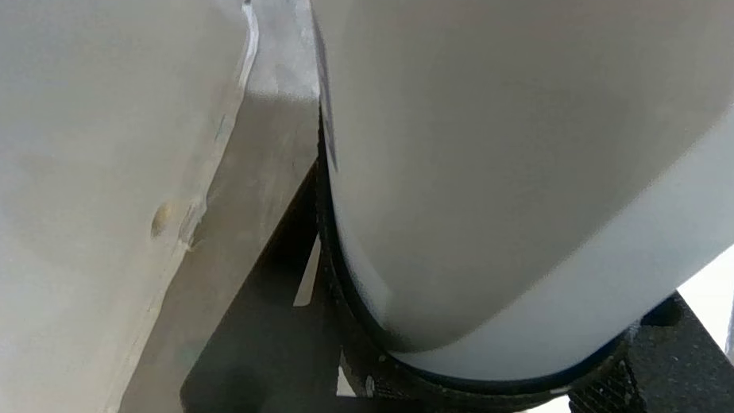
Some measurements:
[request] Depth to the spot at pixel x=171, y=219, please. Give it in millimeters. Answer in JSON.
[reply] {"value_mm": 266}
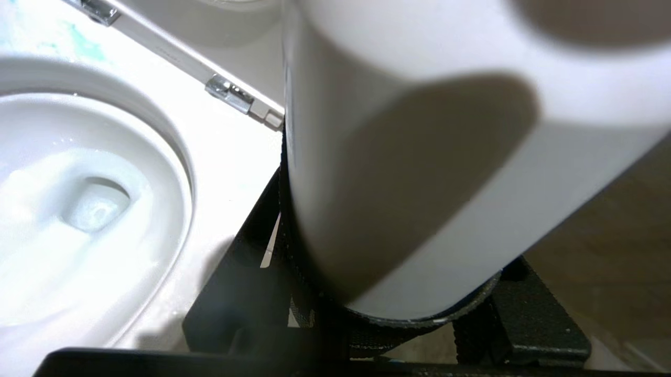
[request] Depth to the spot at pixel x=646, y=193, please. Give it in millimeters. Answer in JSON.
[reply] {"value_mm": 693}
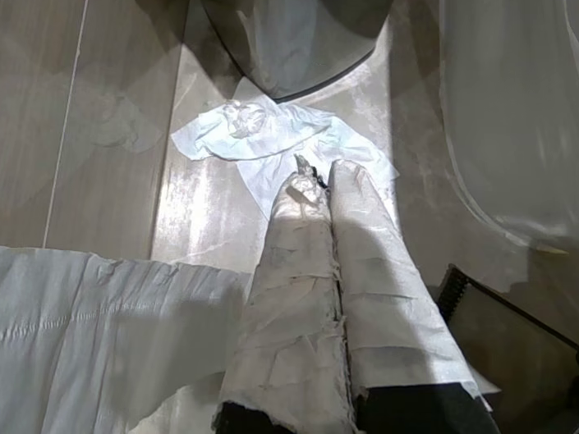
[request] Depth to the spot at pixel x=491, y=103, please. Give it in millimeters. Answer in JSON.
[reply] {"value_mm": 588}
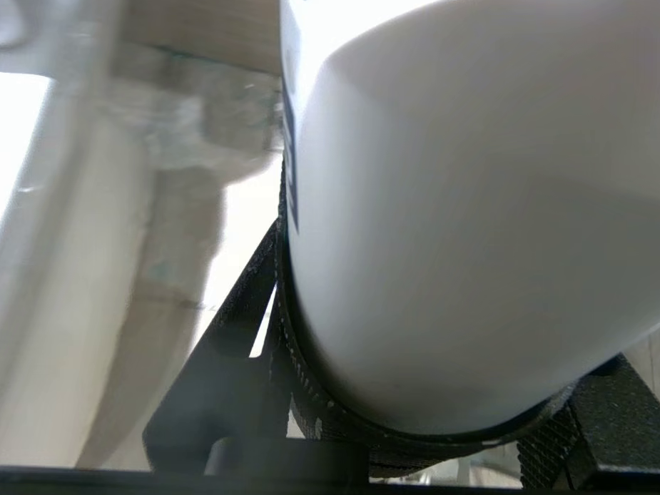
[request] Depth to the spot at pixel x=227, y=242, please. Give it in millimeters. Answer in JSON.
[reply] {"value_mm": 635}
